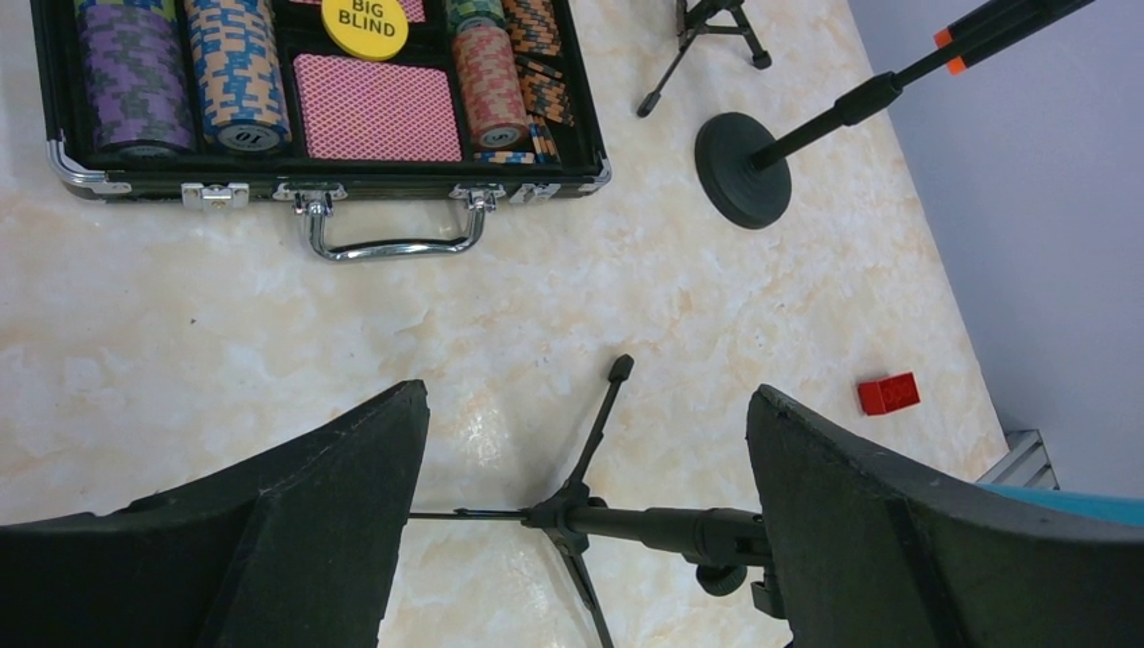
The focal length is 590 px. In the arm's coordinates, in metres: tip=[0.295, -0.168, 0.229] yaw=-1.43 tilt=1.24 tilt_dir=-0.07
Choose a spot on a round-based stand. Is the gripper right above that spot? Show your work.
Round-based stand: at (749, 192)
Where the gripper would land: (389, 460)
Gap right in the picture: about 0.283 m
Gap up in the picture: about 0.242 m
Picture right, in the arm's axes = (cos(yaw), sin(yaw)) = (cos(-1.43), sin(-1.43)) = (0.140, -0.990)
Picture up, in the arm's axes = (-sin(yaw), cos(yaw)) = (0.990, 0.140)
Move = gap right * picture right + gap up * picture up = 0.283 * (0.140, -0.990) + 0.242 * (0.990, 0.140) = (0.279, -0.246) m
Goal = tip + move = (0.295, -0.168) + (0.279, -0.246) = (0.574, -0.414) m
Length of the move = sqrt(0.279^2 + (-0.246)^2) = 0.372 m
Lined up (within 0.02 m)? 0.372 >= 0.02, so no
